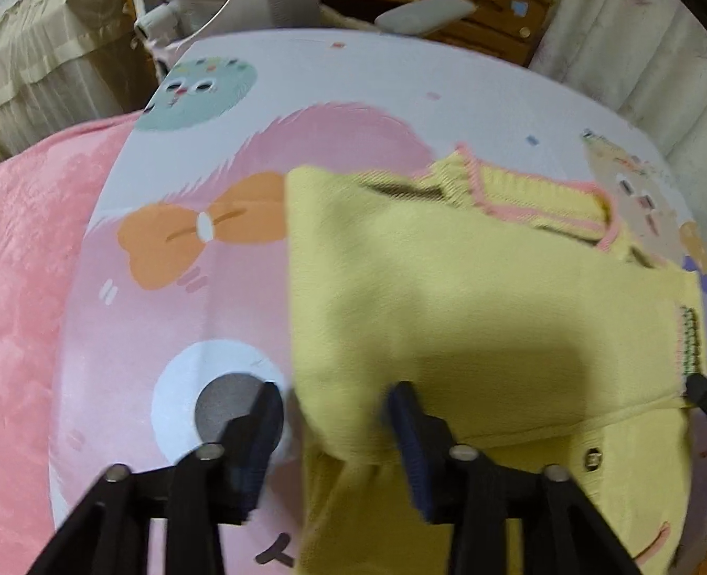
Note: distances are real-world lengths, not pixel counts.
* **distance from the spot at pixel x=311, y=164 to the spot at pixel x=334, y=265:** 8.7 cm
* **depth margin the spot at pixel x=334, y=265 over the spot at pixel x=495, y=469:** 6.4 cm
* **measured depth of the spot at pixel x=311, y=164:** 18.5 cm
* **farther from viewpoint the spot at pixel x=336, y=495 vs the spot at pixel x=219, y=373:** the spot at pixel x=219, y=373
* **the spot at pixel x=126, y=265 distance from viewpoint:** 14.9 cm
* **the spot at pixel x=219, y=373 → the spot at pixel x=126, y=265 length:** 8.6 cm
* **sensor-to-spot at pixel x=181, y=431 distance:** 12.2 cm
